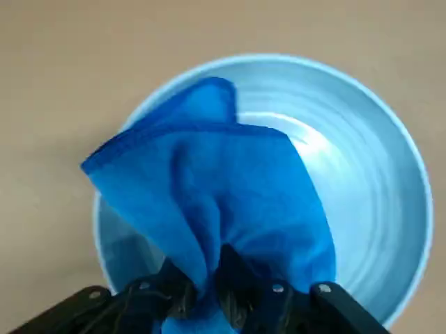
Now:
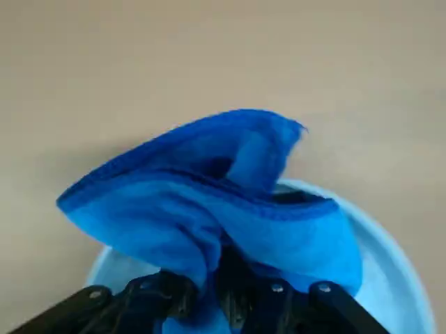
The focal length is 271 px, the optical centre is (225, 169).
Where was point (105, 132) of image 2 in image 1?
[102, 38]
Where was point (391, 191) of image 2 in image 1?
[390, 74]
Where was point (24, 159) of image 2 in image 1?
[23, 73]
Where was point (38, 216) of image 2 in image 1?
[45, 130]
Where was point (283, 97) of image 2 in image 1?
out of view
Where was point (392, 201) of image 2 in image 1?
[391, 84]
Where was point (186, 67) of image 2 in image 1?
out of view
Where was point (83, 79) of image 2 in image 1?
out of view
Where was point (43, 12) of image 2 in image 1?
out of view
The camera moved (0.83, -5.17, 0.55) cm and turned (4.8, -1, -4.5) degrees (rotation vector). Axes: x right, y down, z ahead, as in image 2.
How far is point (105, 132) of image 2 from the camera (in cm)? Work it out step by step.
Match in image 1: (102, 38)
Lens distortion: small
Corrected for the turn = (102, 38) rotated by (-4.8, 1, 4.5) degrees = (121, 57)
Parallax in y = 57 - 132 = -75 px
Pixels from centre = 57 - 169 = -112 px
Depth = (focal length × move down - pixels from centre × move ahead) / parallax = (271 × (-5.17) - (-112) × 0.55) / (-75) = (-1401.07 - (-61.6)) / (-75) = -1339.47 / (-75) = 17.9 cm
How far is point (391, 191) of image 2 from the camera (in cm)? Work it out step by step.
Match in image 1: (390, 74)
Lens distortion: small
Corrected for the turn = (390, 74) rotated by (-4.8, 1, 4.5) degrees = (399, 111)
Parallax in y = 111 - 191 = -80 px
Pixels from centre = 111 - 169 = -58 px
Depth = (focal length × move down - pixels from centre × move ahead) / parallax = (271 × (-5.17) - (-58) × 0.55) / (-80) = (-1401.07 - (-31.9)) / (-80) = -1369.17 / (-80) = 17.1 cm
